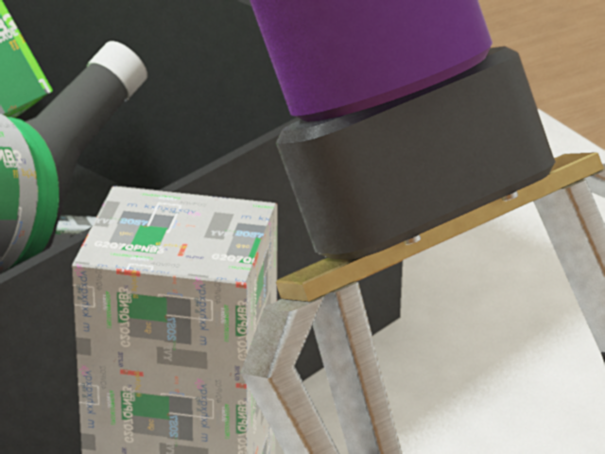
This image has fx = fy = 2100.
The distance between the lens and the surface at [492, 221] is 136 cm.
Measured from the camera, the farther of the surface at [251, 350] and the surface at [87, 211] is the surface at [87, 211].
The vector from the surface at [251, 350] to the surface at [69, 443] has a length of 47 cm.
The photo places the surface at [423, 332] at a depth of 125 cm.
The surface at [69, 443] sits 106 cm from the camera.
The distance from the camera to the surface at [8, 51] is 121 cm.
